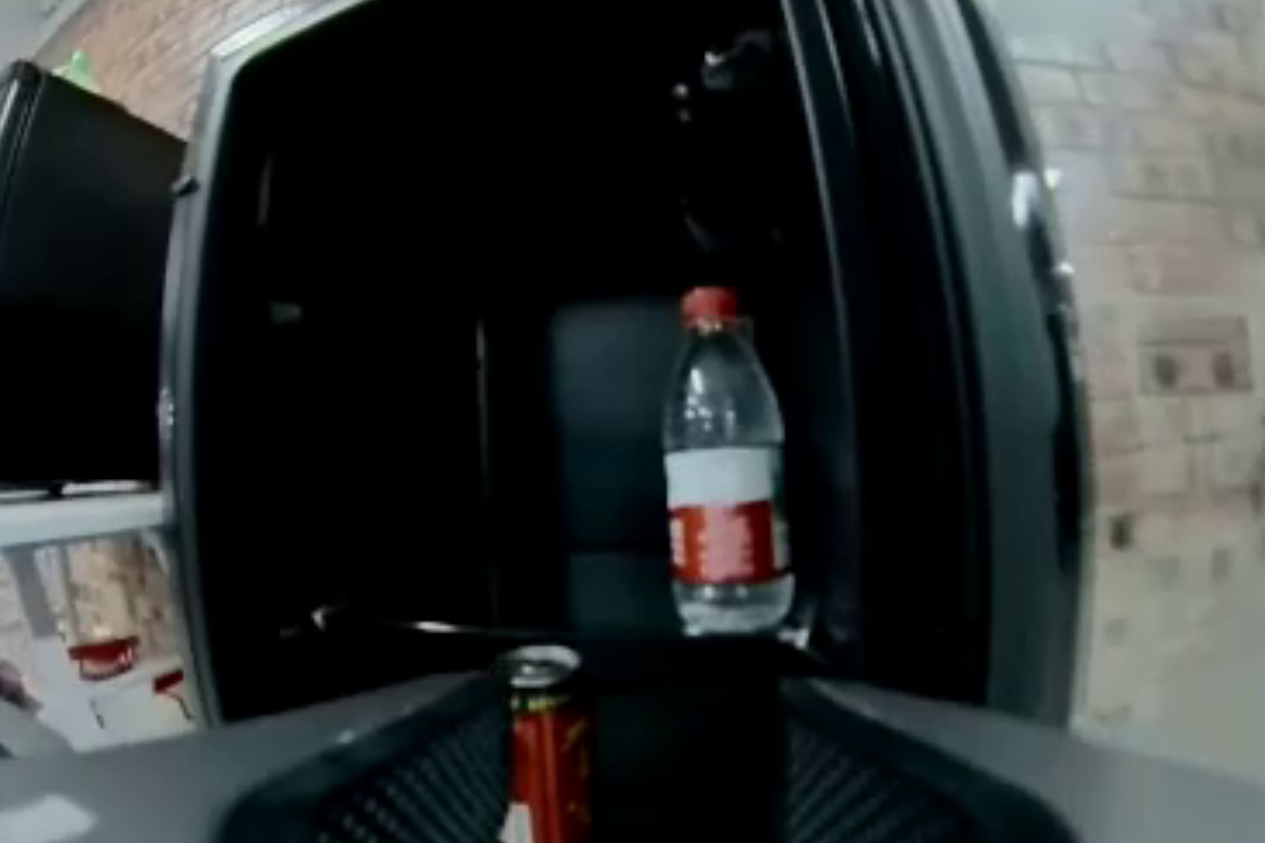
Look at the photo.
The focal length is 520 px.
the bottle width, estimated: 54 mm
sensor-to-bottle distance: 242 mm
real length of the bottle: 176 mm
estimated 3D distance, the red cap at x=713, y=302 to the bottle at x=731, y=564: 135 mm
